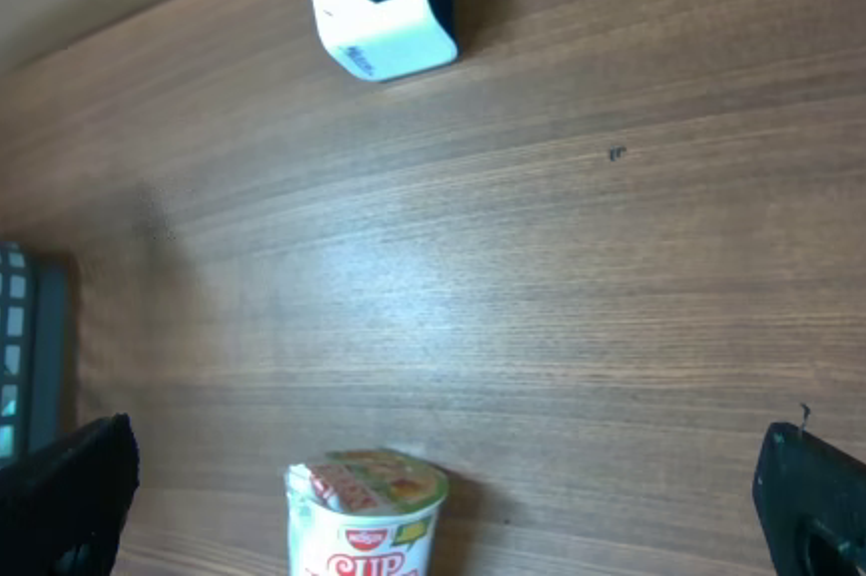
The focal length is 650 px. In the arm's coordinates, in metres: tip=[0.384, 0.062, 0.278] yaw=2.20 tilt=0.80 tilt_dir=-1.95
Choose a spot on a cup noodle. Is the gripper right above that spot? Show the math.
Cup noodle: pixel (364, 495)
Going straight down, the gripper lands at: (705, 388)
Error right in the picture ≈ -0.179 m
Error up in the picture ≈ -0.061 m
Picture right, in the arm's axes = (cos(yaw), sin(yaw)) = (cos(2.20), sin(2.20)) = (-0.589, 0.808)
Picture up, in the arm's axes = (-sin(yaw), cos(yaw)) = (-0.808, -0.589)
Move = error right * picture right + error up * picture up = -0.179 * (-0.589, 0.808) + (-0.061) * (-0.808, -0.589) = (0.155, -0.109) m
New position = tip + move = (0.384, 0.062) + (0.155, -0.109) = (0.539, -0.047) m
Distance to move = sqrt(0.155^2 + (-0.109)^2) = 0.189 m
Lined up (within 0.02 m)? 0.189 >= 0.02, so no
